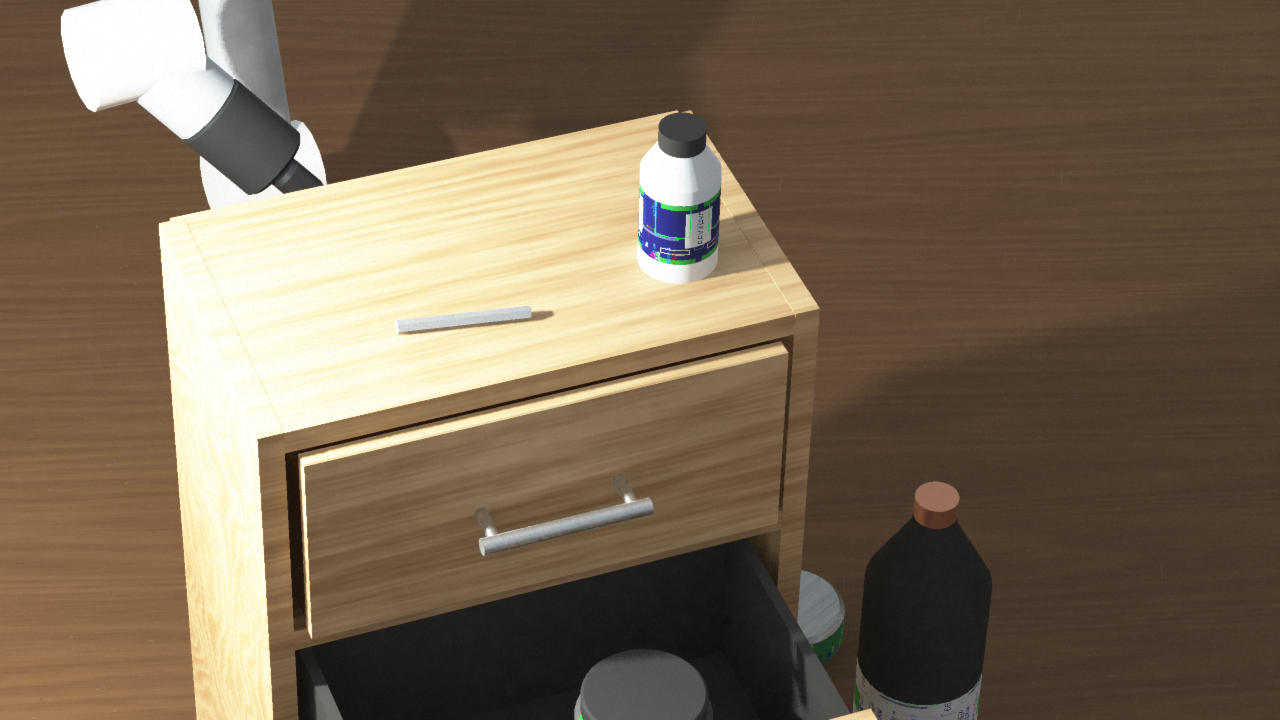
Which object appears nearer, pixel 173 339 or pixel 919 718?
pixel 173 339

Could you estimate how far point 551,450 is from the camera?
2316 millimetres

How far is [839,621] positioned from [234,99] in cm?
60.6

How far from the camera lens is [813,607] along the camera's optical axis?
2.831 metres

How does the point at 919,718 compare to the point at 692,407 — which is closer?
the point at 692,407

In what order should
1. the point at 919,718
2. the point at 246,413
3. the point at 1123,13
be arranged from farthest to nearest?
the point at 1123,13, the point at 919,718, the point at 246,413

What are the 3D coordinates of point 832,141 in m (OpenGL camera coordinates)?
(0.172, 0.195, -3.332)

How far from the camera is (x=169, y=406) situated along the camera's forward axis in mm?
3040

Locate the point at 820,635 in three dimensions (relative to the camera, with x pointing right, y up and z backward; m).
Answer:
(0.136, -0.207, -2.810)

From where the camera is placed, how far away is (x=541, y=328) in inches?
91.36

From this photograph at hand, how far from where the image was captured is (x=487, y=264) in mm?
2367

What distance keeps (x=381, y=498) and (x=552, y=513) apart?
0.122 meters

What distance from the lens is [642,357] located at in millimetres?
2312

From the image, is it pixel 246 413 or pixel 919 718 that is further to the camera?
pixel 919 718

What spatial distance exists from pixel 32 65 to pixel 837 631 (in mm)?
1018

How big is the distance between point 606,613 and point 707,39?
1.048 m

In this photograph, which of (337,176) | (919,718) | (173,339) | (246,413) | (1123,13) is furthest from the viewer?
(1123,13)

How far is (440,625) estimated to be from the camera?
2.459 meters

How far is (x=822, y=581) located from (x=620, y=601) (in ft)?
1.236

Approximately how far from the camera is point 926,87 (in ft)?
11.143

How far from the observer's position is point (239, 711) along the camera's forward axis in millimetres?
2507

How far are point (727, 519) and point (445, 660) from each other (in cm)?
22.0

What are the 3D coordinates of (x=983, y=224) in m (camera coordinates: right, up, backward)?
(0.299, 0.118, -3.246)
